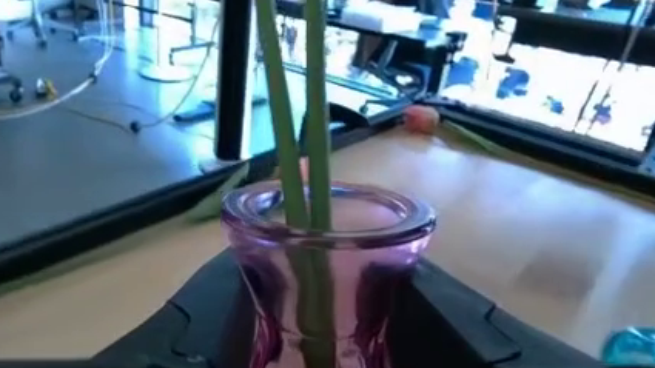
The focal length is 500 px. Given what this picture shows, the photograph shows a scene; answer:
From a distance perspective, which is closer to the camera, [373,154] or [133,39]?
[373,154]

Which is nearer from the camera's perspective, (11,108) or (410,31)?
(410,31)

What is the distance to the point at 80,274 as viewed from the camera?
1.133 feet

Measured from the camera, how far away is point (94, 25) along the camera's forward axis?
4293 mm

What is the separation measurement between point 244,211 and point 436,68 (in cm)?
229.4

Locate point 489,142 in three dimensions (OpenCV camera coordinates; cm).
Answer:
(21.9, -5.7, 70.9)

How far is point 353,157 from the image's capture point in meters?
0.616

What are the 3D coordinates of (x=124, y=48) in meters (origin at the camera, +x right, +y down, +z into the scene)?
(-1.722, -1.146, 4.036)

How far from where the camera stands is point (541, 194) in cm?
59.9

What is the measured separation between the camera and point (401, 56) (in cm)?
240.0

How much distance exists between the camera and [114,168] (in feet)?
7.542

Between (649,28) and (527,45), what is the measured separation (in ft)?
0.659

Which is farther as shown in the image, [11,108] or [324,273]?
[11,108]

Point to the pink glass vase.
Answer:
(327, 299)

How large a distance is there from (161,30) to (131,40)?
31.3cm

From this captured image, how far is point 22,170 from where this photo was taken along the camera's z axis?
7.031 ft

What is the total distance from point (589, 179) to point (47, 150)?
2418 millimetres

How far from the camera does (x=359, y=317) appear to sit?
0.277 ft
